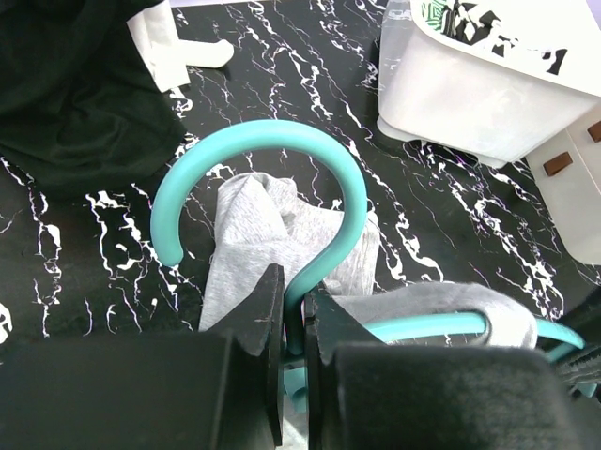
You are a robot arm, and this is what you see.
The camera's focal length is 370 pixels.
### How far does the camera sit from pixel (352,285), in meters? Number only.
0.393

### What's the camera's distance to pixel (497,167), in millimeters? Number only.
561

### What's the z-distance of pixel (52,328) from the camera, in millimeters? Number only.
317

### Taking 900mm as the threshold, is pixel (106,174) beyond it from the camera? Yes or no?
No.

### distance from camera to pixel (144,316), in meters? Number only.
0.340

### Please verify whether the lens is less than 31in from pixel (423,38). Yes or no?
Yes.

